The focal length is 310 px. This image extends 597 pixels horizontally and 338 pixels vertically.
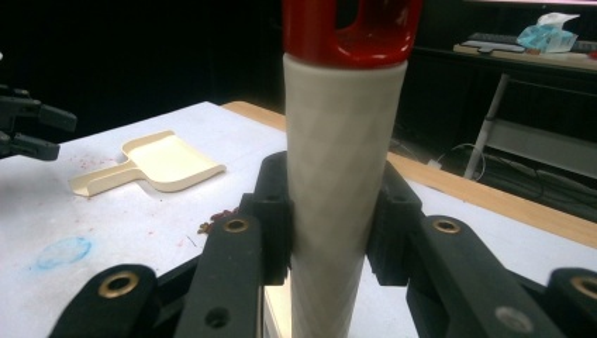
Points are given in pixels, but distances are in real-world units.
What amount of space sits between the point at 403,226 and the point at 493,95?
1709 millimetres

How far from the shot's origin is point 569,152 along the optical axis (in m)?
1.33

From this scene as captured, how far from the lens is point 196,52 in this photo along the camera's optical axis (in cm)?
130.4

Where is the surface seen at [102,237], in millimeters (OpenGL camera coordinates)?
(-224, -78, -347)

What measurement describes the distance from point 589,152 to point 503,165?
0.53m

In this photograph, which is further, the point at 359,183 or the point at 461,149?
the point at 461,149

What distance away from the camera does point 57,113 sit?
1.292ft

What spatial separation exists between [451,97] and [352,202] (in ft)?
5.76

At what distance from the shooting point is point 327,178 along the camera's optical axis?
0.07m

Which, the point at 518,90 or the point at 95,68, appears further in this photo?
the point at 518,90

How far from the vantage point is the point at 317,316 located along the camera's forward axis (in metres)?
0.10

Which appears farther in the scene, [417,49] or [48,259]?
[417,49]

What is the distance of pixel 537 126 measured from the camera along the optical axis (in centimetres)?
136.2

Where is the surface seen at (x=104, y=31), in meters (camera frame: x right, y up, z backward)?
(-0.636, 0.452, -1.001)

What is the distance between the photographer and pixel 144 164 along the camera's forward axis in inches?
19.13

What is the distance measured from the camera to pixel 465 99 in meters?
1.52

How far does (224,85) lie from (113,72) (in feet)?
1.69

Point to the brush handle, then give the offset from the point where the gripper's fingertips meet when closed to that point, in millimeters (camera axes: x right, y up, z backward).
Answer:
[342,182], offset (1, 3, 42)
